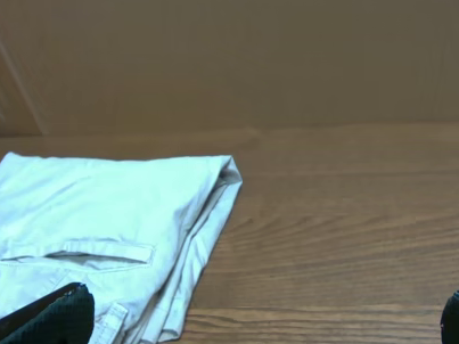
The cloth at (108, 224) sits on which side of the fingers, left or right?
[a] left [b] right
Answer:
a
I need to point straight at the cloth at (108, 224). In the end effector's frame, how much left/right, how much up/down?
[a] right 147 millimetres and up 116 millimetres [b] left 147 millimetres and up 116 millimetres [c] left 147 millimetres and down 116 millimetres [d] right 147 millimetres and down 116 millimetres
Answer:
c
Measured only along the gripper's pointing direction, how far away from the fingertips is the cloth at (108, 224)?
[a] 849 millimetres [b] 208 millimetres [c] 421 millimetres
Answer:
b
